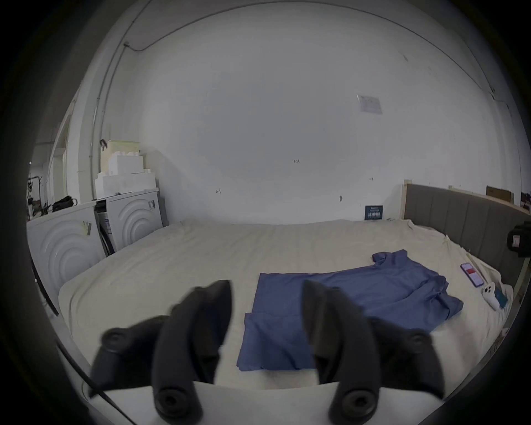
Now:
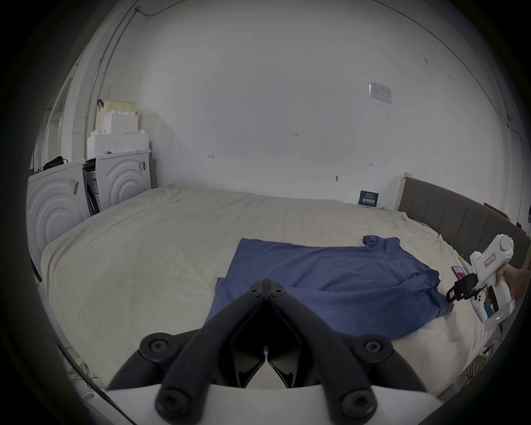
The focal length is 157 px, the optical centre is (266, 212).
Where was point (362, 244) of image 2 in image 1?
[372, 262]
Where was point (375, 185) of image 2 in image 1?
[378, 197]
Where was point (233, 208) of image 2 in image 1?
[247, 242]
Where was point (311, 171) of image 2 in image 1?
[315, 195]
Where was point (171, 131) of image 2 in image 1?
[176, 168]
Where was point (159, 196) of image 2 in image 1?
[173, 234]
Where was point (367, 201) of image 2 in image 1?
[373, 215]
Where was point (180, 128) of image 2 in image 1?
[185, 165]
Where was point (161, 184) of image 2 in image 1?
[172, 220]
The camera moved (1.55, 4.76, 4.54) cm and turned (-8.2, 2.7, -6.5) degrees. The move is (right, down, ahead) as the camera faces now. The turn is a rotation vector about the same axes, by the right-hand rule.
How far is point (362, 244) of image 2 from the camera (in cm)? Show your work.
Same point in image 1: (372, 262)
Lens distortion: too large to triangulate
Estimated depth ≈ 52.5 cm
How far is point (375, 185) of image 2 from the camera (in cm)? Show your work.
Same point in image 1: (378, 197)
Lens distortion: too large to triangulate
Estimated depth ≈ 103.7 cm
